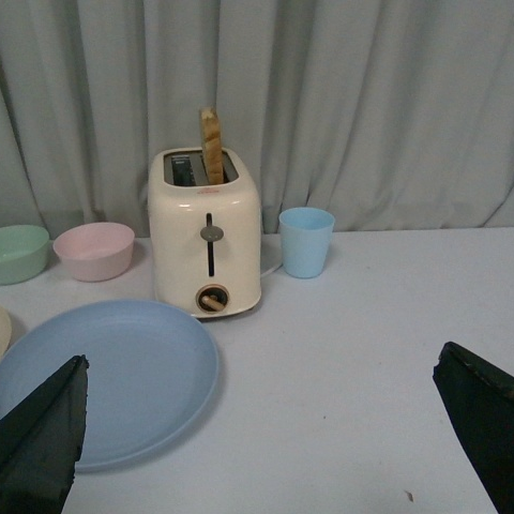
Question: Gripper needs to go left or right to reach the blue plate located at (104, 375)?
Answer: Left

Question: I need the approach-axis distance from the fingertips to the blue plate located at (104, 375). Report lengths in millimetres. A rough figure will do.
Answer: Approximately 257 mm

Question: Find: distance between gripper tips and the toaster located at (205, 241). Report lengths in millimetres. A rough figure will do.
Answer: Approximately 369 mm

